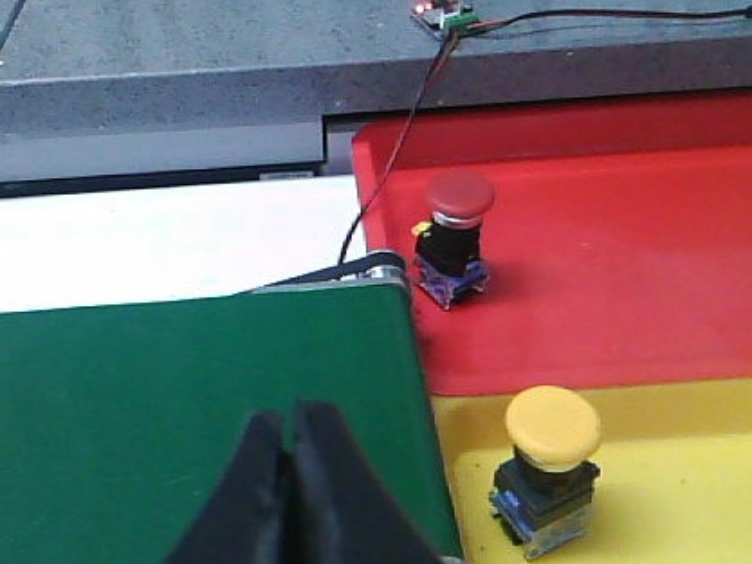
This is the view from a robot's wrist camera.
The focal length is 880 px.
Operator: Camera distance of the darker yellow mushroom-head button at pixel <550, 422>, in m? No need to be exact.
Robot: 0.36 metres, roughly.
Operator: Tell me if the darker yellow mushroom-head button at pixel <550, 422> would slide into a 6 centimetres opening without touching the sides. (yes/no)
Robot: Yes.
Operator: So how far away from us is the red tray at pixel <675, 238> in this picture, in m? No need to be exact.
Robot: Approximately 0.55 metres.
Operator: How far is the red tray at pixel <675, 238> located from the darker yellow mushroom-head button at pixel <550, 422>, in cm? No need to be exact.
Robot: My estimate is 25 centimetres.
